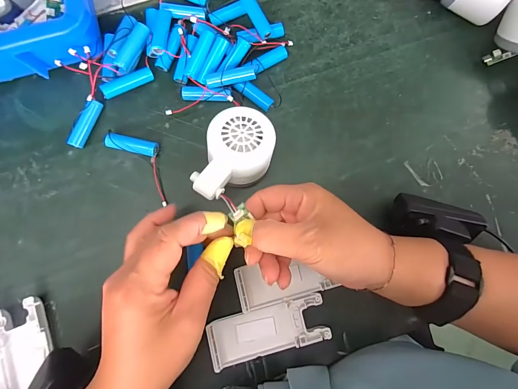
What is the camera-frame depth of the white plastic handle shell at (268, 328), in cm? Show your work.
Opposite edges: (211, 363), (329, 328)
Actual size across the view ≈ 11.1 cm
Apparent size = √((329 - 211)² + (363 - 328)²) = 123 px
Focal length ≈ 310 px
Depth = focal length × actual size / apparent size = 310 × 11.1 / 123 = 28.0 cm
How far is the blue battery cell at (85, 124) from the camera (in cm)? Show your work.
Opposite edges: (97, 100), (73, 147)
Actual size across the view ≈ 5.2 cm
Apparent size = √((97 - 73)² + (147 - 100)²) = 53 px
Depth = focal length × actual size / apparent size = 310 × 5.2 / 53 = 30.4 cm
